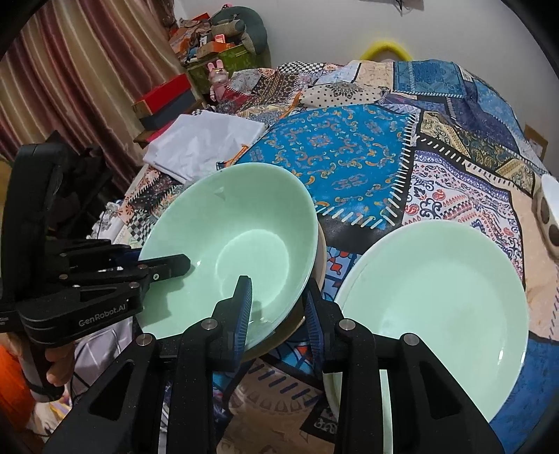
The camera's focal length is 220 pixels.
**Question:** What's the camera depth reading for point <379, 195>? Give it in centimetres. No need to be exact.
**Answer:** About 20cm.

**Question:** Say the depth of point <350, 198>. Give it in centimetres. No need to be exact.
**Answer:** About 21cm.

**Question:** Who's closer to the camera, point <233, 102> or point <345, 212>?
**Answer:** Point <345, 212>.

